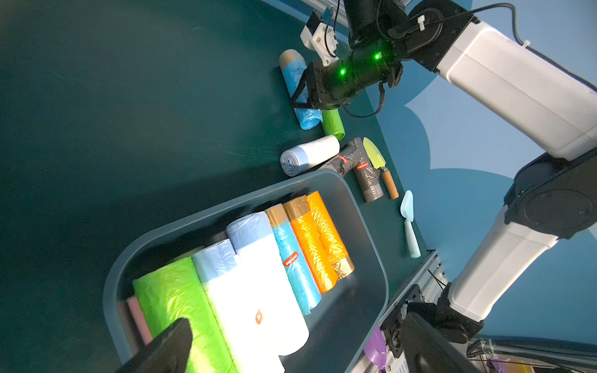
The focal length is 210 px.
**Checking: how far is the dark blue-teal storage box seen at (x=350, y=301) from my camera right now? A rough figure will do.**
0.39 metres

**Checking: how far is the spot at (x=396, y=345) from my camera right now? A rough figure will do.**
0.44 metres

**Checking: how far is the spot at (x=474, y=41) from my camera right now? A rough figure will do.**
0.24 metres

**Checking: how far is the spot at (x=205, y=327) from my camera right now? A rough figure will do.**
0.18 metres

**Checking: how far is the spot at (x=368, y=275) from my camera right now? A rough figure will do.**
0.39 metres

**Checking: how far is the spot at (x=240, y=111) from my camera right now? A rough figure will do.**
0.36 metres

